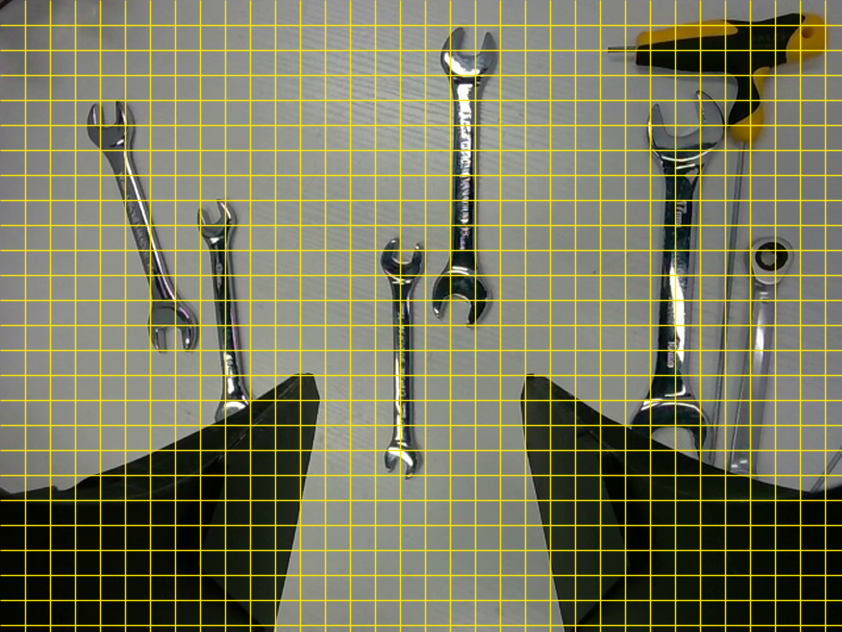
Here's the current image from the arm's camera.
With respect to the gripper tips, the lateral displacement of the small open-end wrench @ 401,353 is 0.3 inches left.
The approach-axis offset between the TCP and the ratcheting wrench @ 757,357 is 2.5 inches.
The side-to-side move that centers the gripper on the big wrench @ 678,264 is 5.0 inches right.
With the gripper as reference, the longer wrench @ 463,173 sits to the right.
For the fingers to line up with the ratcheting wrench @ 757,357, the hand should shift 6.4 inches right.
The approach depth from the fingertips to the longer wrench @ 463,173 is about 6.1 inches.
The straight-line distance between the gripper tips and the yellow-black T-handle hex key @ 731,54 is 8.4 inches.
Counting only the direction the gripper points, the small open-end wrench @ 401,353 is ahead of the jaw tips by 3.7 inches.
